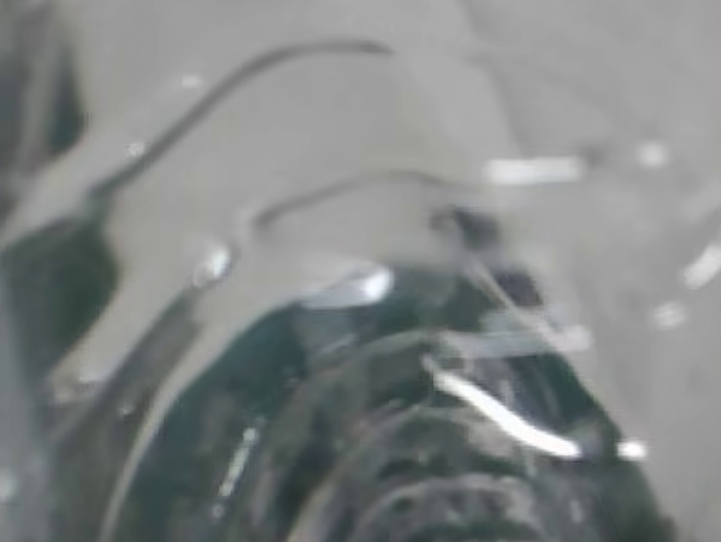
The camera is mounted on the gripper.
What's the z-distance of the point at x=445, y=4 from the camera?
34.3 cm

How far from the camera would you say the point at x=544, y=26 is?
34.7 cm

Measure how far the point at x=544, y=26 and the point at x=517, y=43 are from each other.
1.2 cm

